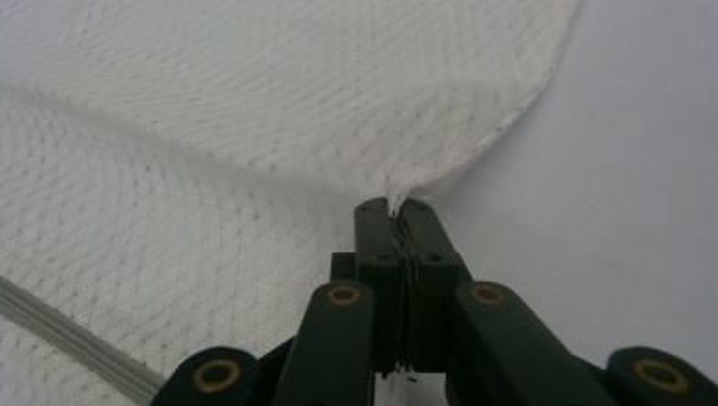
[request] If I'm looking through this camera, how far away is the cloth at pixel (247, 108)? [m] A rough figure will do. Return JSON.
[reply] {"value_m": 0.16}
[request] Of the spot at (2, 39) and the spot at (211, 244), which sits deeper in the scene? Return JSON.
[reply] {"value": "spot at (2, 39)"}
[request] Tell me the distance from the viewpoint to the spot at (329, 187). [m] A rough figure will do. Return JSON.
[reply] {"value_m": 0.13}
